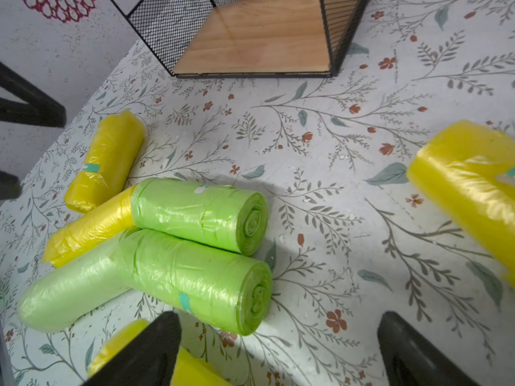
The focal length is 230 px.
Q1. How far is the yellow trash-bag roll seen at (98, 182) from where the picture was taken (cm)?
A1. In this image, the depth of the yellow trash-bag roll seen at (98, 182) is roughly 28.4 cm.

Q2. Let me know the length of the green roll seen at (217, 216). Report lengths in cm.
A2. Along its longest axis, the green roll seen at (217, 216) measures 13.6 cm.

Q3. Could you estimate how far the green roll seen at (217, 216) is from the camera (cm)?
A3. Relative to the camera, the green roll seen at (217, 216) sits at a depth of 17.5 cm.

